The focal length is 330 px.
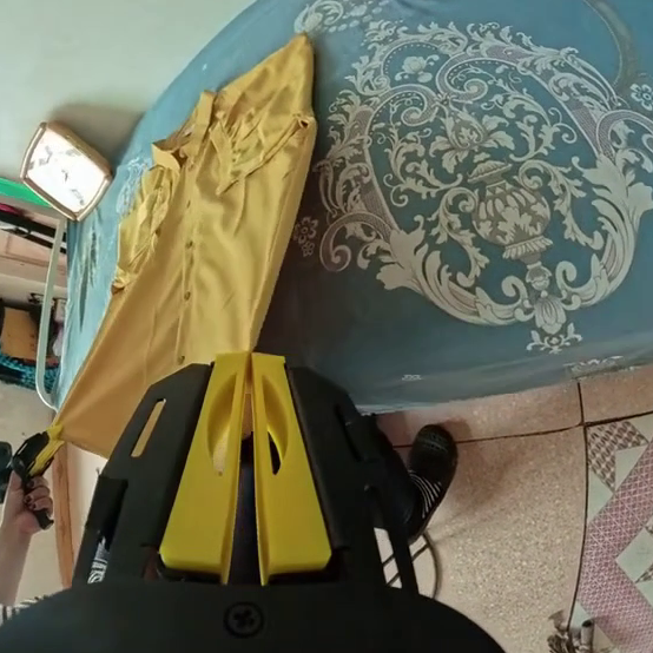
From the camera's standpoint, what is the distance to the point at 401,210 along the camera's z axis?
377 mm

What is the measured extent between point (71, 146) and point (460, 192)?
55.05 inches

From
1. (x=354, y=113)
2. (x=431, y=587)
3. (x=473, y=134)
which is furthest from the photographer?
(x=431, y=587)

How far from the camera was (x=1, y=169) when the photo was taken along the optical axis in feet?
3.182

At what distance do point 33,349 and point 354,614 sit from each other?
3.246 meters

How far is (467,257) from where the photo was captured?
32.1cm

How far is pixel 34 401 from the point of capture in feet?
8.005

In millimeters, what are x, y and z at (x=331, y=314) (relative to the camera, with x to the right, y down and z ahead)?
(7, -15, 400)

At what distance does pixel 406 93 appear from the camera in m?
0.403

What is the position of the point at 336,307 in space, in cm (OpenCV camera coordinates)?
(1.2, -2.4, 39.8)

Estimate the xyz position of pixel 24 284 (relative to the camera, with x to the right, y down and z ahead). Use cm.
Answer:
(-237.4, -42.2, 189.5)

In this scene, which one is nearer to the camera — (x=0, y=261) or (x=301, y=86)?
(x=301, y=86)

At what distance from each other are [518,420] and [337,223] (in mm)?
678

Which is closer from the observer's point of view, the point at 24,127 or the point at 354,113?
the point at 354,113

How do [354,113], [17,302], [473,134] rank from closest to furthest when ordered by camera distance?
[473,134] → [354,113] → [17,302]

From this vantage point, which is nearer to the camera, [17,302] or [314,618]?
[314,618]

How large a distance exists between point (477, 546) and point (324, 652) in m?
0.953

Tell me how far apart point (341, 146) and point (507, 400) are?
0.697 m

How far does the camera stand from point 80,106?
88.6 centimetres

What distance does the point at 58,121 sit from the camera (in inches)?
35.26

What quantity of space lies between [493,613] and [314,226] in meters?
1.033

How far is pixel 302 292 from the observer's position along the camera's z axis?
43.2 centimetres

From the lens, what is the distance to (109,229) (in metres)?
1.004
